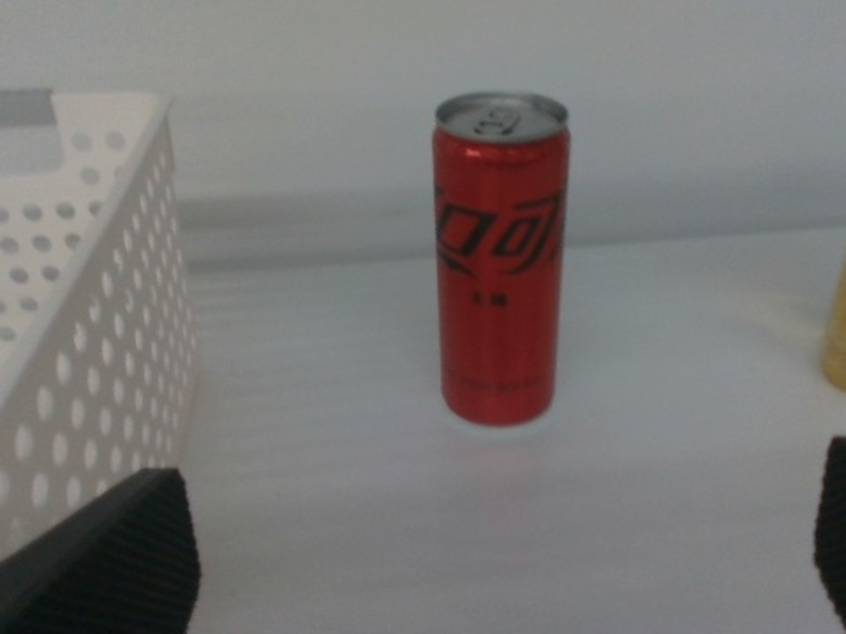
To fit around the red can, the fingers should spread 5 cm.
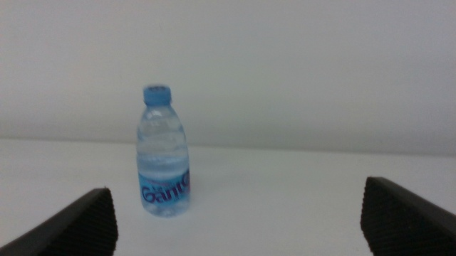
To fit around the bottle, the fingers should spread 6 cm.
